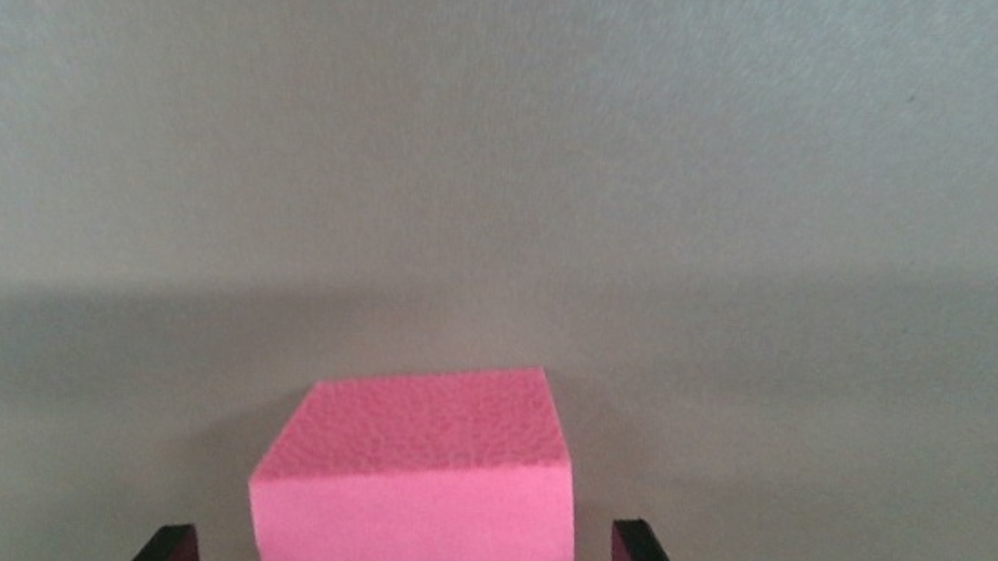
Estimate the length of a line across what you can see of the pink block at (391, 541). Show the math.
Physical span ≈ 5.9 cm
Edges: (259, 545), (572, 537)
Span in pixels = √((572 - 259)² + (545 - 537)²) = 313 px
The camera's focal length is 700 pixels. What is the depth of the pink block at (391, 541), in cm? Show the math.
Depth = focal length · physical span / span in pixels = 700 · 5.9 / 313 = 13.2 cm
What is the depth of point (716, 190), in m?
0.172
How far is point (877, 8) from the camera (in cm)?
16.5
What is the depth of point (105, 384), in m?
0.186
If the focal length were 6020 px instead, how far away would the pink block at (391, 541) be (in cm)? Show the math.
Depth = focal length · physical span / span in pixels = 6020 · 5.9 / 313 = 113.5 cm
